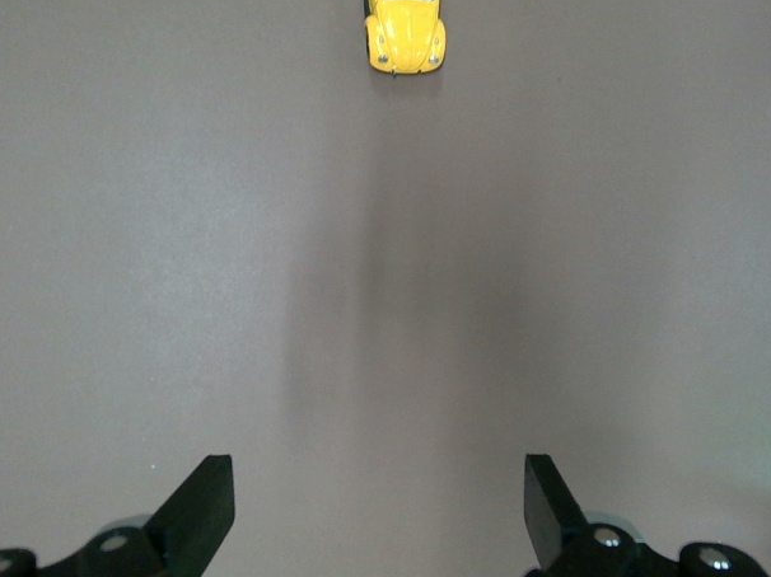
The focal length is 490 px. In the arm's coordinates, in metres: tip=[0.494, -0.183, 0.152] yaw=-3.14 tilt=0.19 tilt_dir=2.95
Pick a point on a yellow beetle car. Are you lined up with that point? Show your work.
Yellow beetle car: at (405, 31)
Going straight down, the gripper lands at: (348, 342)
Offset right in the image ≈ 0.036 m
Offset up in the image ≈ 0.189 m
Image right, in the arm's axes = (cos(yaw), sin(yaw)) = (cos(-3.14), sin(-3.14)) = (-1.000, -0.002)
Image up, in the arm's axes = (-sin(yaw), cos(yaw)) = (0.002, -1.000)
Move = offset right × image right + offset up × image up = 0.036 × (-1.000, -0.002) + 0.189 × (0.002, -1.000) = (-0.036, -0.189) m
Goal = tip + move = (0.494, -0.183) + (-0.036, -0.189) = (0.458, -0.372) m
Length of the move = √((-0.036)² + (-0.189)²) = 0.192 m
Lined up (within 0.02 m)? 0.192 ≥ 0.02, so no
